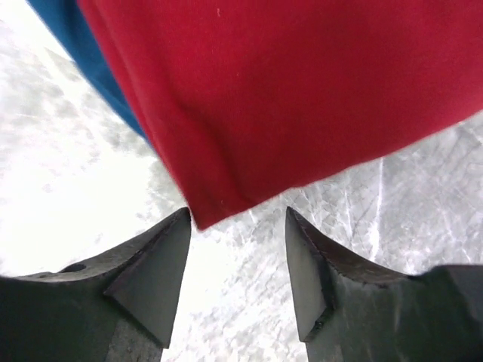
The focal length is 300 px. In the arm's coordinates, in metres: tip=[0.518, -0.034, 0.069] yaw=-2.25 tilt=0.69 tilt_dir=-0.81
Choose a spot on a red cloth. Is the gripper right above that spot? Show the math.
Red cloth: pixel (257, 97)
Spot straight below the gripper: (233, 197)
Offset right in the picture ~ 0.014 m
Offset up in the picture ~ 0.059 m
Picture right, in the arm's axes = (cos(yaw), sin(yaw)) = (cos(-2.25), sin(-2.25)) = (-0.628, -0.778)
Picture up, in the arm's axes = (-sin(yaw), cos(yaw)) = (0.778, -0.628)
Move = offset right * picture right + offset up * picture up = 0.014 * (-0.628, -0.778) + 0.059 * (0.778, -0.628) = (0.037, -0.048) m
New position = tip + move = (0.518, -0.034) + (0.037, -0.048) = (0.555, -0.082) m
Length of the move = sqrt(0.037**2 + (-0.048)**2) = 0.061 m
Lined up (within 0.02 m)? 0.061 >= 0.02, so no
